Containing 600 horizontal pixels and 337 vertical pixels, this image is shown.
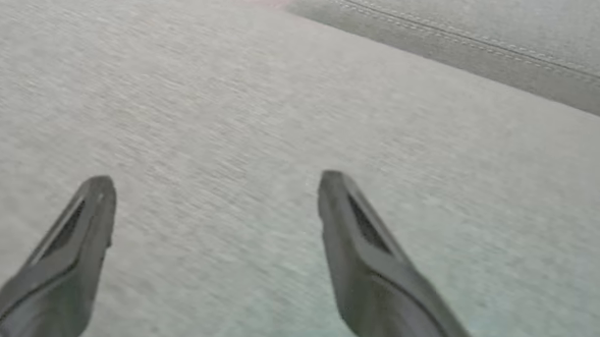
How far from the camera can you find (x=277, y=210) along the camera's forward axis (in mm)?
152

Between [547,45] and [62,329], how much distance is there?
41.2cm

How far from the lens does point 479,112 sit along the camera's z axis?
0.231 meters

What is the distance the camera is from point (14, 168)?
145 millimetres

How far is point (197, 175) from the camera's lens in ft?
0.515

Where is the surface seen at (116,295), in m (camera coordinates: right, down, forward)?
(-0.045, 0.032, 0.119)

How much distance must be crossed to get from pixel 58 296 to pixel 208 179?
0.082 meters

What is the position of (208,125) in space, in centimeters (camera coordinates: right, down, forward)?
(-3.3, -1.5, 17.9)

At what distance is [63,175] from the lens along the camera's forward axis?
0.480ft

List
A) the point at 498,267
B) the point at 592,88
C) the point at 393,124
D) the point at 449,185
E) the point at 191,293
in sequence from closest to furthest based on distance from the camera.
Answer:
the point at 191,293, the point at 498,267, the point at 449,185, the point at 393,124, the point at 592,88

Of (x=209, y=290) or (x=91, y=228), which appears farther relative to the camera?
(x=209, y=290)

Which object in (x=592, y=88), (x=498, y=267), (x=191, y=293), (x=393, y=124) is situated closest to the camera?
(x=191, y=293)

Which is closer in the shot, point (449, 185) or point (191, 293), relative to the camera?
point (191, 293)

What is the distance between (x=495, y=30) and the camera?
414 millimetres

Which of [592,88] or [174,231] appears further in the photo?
[592,88]

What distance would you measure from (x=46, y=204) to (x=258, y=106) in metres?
0.089

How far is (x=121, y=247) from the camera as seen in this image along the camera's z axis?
130 millimetres

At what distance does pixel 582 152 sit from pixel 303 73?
11.5 cm

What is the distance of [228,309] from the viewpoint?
123 mm

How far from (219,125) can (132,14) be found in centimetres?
11.2

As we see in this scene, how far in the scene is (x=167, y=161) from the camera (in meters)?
0.160

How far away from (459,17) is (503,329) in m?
0.336

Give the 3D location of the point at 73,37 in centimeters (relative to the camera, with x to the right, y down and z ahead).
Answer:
(-10.4, -6.1, 21.8)
